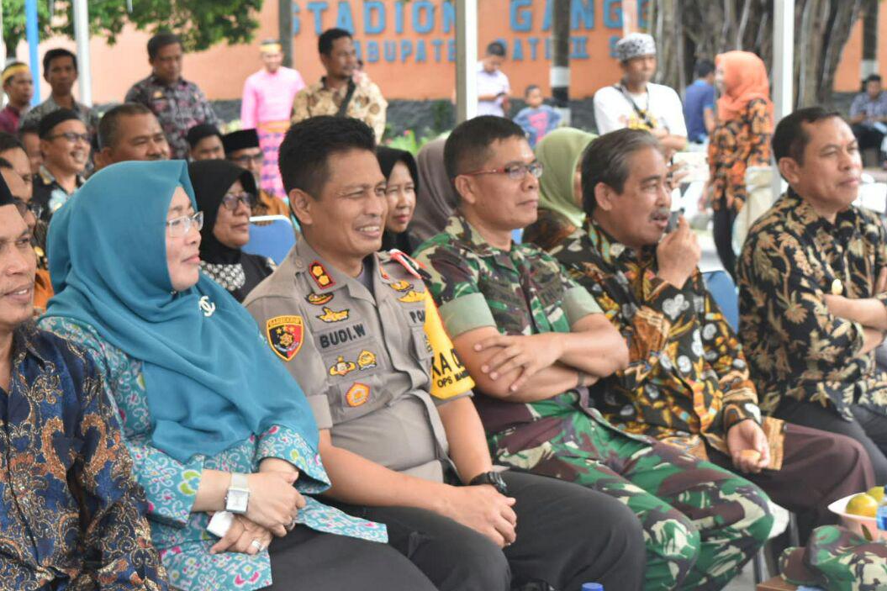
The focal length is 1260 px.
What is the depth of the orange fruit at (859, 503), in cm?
334.6
